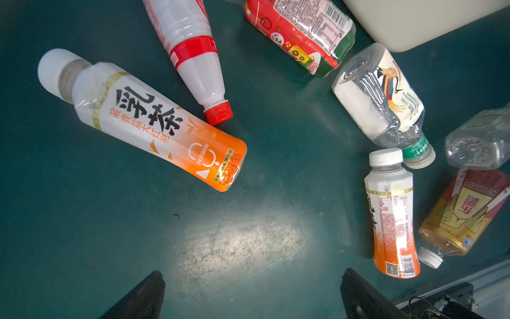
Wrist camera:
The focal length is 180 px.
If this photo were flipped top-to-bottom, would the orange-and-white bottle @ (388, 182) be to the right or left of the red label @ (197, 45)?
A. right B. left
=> A
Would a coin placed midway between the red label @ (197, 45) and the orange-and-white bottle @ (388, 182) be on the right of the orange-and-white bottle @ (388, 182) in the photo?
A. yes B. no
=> B
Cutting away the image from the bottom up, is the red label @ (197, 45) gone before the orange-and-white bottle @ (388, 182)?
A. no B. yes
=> A
